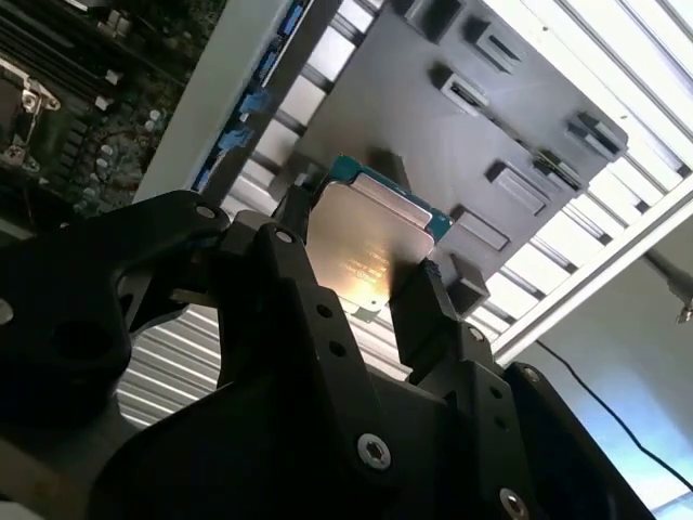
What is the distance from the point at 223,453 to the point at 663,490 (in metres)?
2.830

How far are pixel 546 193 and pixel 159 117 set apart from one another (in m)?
0.311

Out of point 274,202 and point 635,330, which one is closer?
point 274,202

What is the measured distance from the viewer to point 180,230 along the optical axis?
0.095 metres

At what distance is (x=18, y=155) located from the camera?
32.4cm

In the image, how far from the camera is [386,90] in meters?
0.321

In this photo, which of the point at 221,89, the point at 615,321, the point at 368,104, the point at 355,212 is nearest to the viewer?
the point at 355,212

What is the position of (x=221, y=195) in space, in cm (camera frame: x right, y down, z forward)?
(-10.2, -5.2, 35.2)

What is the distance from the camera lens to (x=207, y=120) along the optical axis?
165 millimetres

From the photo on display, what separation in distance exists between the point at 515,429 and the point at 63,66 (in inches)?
13.73

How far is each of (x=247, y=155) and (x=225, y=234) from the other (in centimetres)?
24.8

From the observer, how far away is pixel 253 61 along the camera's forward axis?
0.155 metres

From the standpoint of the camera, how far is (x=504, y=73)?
31.3cm

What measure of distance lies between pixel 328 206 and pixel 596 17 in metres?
0.297

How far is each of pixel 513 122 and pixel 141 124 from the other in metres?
0.282

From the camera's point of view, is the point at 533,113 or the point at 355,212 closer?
the point at 355,212

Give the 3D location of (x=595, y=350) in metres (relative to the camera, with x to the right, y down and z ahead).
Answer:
(0.944, 0.346, 1.607)

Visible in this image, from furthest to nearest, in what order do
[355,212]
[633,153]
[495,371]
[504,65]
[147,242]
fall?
1. [633,153]
2. [504,65]
3. [355,212]
4. [495,371]
5. [147,242]

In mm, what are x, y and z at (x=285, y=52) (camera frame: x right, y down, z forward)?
(-42, -143, 296)

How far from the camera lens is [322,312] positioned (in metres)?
0.088

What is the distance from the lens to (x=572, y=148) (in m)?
0.342

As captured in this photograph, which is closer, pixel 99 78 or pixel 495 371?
pixel 495 371

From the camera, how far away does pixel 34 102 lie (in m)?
0.302
